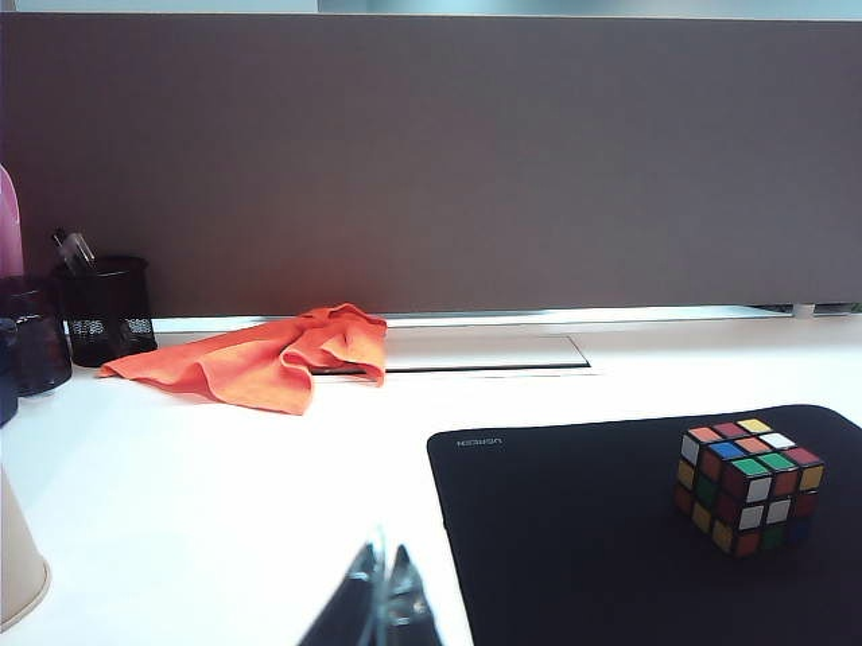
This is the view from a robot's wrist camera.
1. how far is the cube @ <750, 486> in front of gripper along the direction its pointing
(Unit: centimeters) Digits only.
19.7
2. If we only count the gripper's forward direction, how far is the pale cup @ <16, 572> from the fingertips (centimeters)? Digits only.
15.5
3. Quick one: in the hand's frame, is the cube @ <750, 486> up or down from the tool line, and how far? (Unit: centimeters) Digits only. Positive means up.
-16.9
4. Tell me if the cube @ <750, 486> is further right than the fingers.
yep
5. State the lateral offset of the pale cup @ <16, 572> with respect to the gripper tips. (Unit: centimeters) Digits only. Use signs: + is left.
22.1
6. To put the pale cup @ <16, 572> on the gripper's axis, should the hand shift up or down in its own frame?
down
